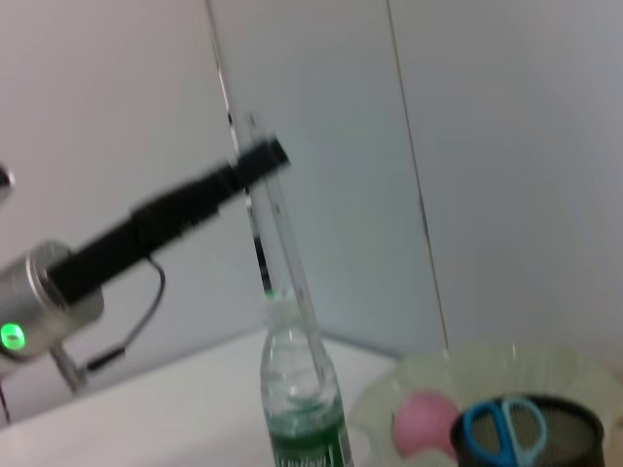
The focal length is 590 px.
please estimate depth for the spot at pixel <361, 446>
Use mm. roughly 554 millimetres
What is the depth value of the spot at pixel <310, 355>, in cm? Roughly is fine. roughly 43 centimetres
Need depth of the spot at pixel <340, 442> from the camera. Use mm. roughly 435 millimetres
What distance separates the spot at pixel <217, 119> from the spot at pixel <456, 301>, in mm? roughly 490 millimetres
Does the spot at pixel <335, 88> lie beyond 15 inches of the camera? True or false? true
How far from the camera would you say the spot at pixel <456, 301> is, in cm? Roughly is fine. roughly 64 centimetres
